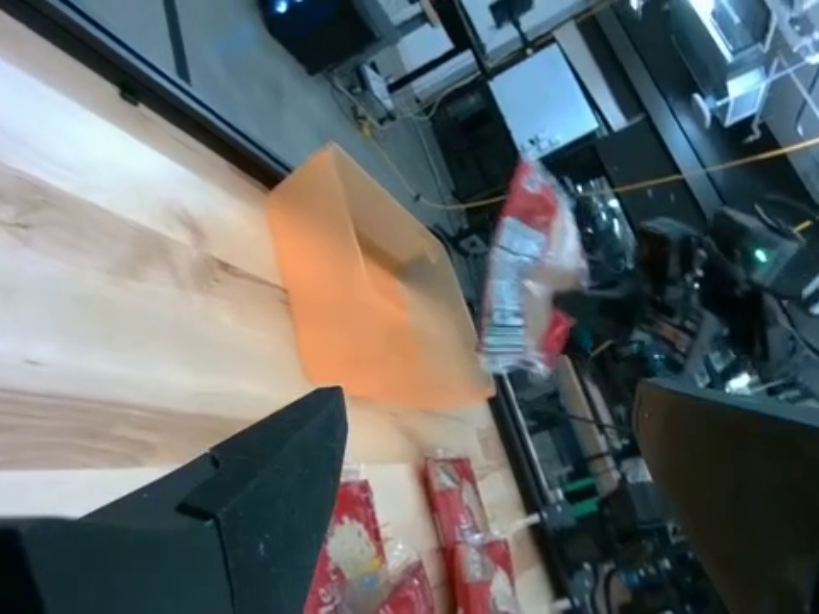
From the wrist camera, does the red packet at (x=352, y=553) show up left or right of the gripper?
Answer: left
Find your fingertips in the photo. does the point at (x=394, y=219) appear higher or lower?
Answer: higher
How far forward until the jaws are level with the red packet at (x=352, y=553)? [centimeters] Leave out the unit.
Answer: 14.7
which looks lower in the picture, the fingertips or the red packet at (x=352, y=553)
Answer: the red packet at (x=352, y=553)
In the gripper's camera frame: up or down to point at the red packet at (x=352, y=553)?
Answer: down
